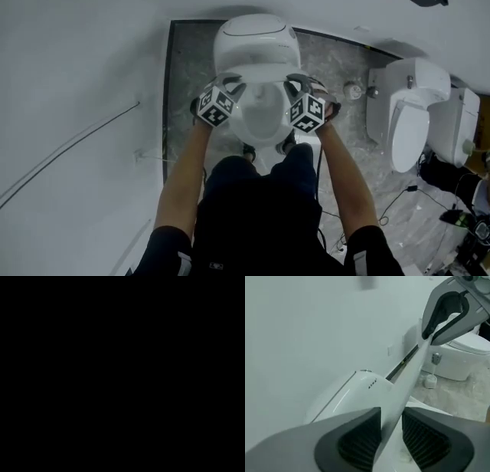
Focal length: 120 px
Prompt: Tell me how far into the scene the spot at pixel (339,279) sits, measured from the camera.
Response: approx. 43.8 centimeters

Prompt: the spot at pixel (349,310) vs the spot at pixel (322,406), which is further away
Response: the spot at pixel (349,310)

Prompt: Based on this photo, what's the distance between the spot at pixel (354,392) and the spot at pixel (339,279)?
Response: approx. 50.9 centimeters

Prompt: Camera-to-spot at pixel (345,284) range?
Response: approx. 47.5 centimeters

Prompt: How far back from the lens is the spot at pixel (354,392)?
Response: approx. 40.7 centimeters

